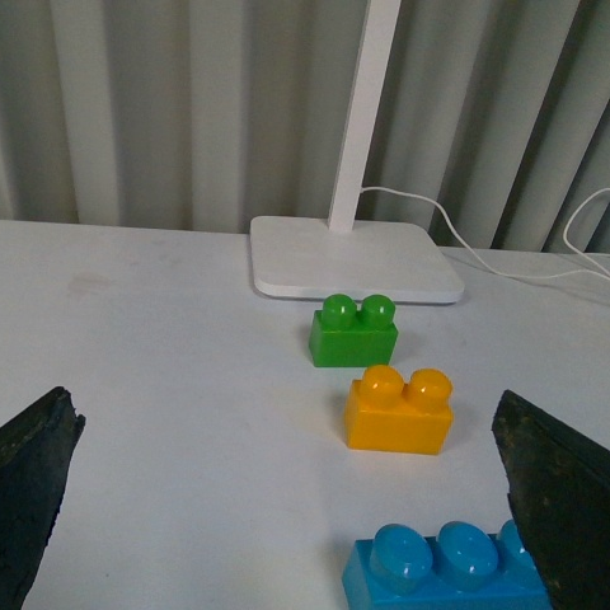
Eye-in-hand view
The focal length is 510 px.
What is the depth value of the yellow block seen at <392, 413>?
32.9 centimeters.
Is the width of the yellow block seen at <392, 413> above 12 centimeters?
No.
